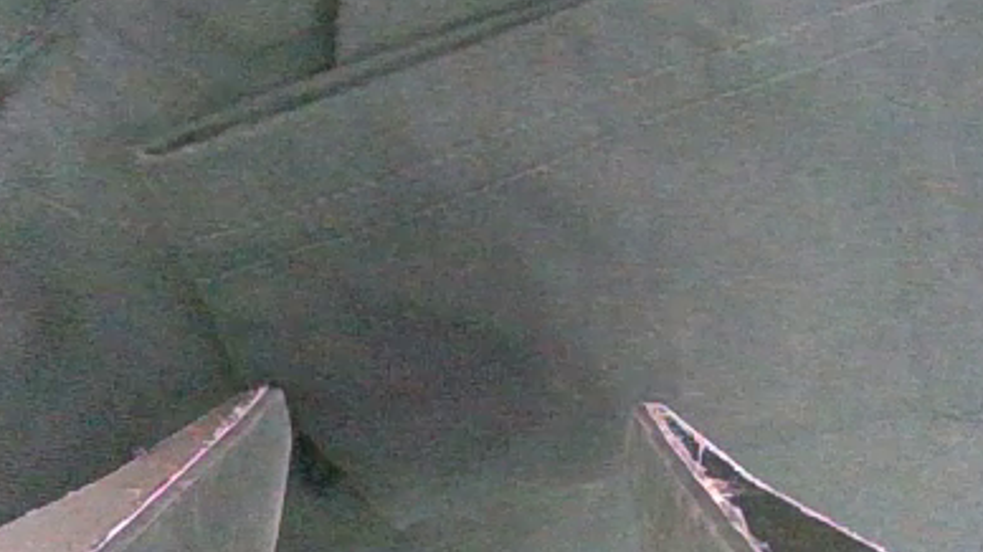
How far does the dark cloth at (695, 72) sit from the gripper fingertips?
68 mm
